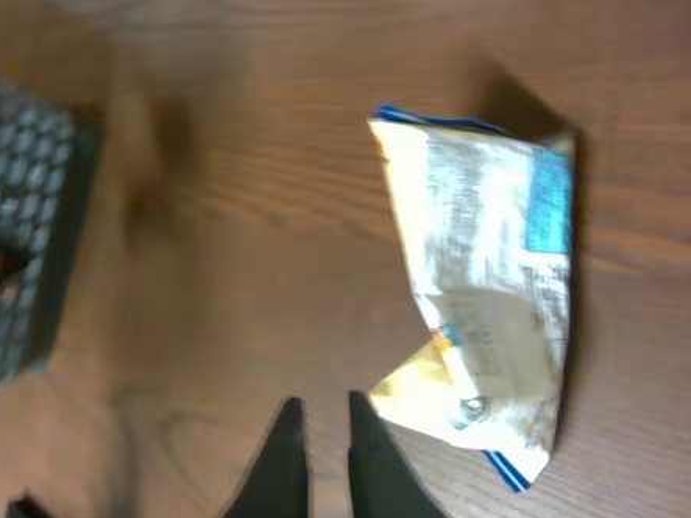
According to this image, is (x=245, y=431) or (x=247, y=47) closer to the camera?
(x=245, y=431)

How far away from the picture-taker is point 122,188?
23.23 inches

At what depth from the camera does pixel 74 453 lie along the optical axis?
57.5 cm

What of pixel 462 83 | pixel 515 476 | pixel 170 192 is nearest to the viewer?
pixel 515 476

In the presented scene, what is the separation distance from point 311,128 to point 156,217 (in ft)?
0.715

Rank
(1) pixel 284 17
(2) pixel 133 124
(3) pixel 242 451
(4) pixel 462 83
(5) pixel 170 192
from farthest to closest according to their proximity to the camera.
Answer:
(2) pixel 133 124 → (5) pixel 170 192 → (1) pixel 284 17 → (3) pixel 242 451 → (4) pixel 462 83

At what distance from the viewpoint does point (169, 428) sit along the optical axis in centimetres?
48.8

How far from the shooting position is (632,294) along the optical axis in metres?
0.291

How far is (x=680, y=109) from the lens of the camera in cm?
29.0

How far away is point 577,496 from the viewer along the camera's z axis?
0.293 m

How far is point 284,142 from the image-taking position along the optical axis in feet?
1.486

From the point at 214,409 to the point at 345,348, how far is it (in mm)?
154

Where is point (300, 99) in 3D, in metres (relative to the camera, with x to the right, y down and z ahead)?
(-0.041, -0.143, 0.450)

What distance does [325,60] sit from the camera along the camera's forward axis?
1.442 feet

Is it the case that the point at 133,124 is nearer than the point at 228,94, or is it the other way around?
the point at 228,94

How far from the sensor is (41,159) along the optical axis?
1.850ft

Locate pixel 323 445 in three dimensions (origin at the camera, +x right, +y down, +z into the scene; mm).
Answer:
(-17, 143, 389)

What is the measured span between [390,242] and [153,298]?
0.287 metres

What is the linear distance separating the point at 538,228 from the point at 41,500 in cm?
65.3

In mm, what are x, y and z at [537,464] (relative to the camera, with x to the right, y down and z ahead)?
(111, 119, 302)

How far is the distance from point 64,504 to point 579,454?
1.852 ft

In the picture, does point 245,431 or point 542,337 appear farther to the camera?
point 245,431

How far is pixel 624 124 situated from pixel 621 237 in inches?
2.66
